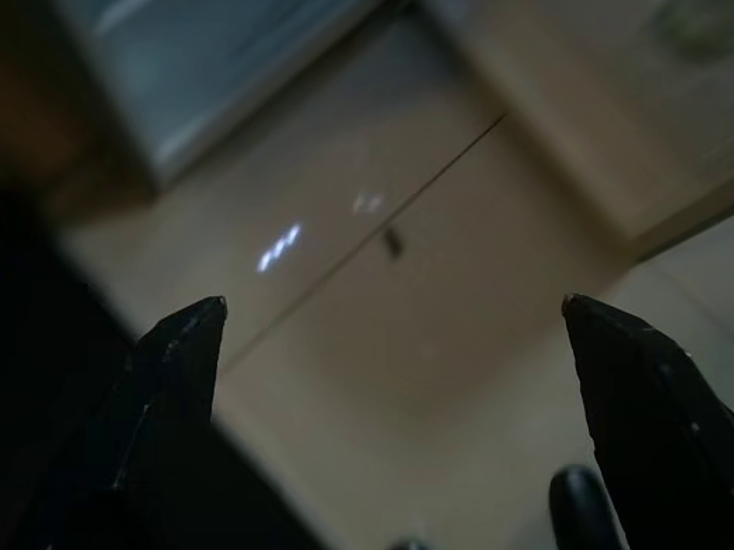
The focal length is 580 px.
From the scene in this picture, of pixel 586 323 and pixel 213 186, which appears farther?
pixel 213 186

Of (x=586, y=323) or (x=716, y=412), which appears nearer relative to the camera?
(x=716, y=412)

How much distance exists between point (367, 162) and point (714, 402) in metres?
0.777

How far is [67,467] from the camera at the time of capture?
6.7 cm

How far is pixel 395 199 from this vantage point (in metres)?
0.819

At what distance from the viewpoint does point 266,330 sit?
756 mm

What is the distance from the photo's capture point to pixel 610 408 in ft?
0.305

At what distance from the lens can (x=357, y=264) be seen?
793 mm

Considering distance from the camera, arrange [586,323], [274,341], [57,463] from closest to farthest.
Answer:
[57,463] → [586,323] → [274,341]

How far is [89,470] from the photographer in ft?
0.218

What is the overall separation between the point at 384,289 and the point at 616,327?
2.301 ft

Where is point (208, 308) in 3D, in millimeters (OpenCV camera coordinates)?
(-29, 6, 105)

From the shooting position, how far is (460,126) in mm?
862

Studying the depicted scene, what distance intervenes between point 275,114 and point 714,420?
0.827 metres

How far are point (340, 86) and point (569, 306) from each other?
0.810 metres

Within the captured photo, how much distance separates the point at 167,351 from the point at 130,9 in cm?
41.6

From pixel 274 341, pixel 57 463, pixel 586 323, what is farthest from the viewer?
pixel 274 341

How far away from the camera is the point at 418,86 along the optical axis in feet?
2.861

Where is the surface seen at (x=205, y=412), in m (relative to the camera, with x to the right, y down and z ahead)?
(-0.028, 0.023, 0.098)

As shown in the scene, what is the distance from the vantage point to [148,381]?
0.255 ft

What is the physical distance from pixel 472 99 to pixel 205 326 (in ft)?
2.783

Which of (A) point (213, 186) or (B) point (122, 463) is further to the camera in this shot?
(A) point (213, 186)

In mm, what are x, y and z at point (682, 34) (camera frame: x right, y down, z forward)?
(242, -185, 436)
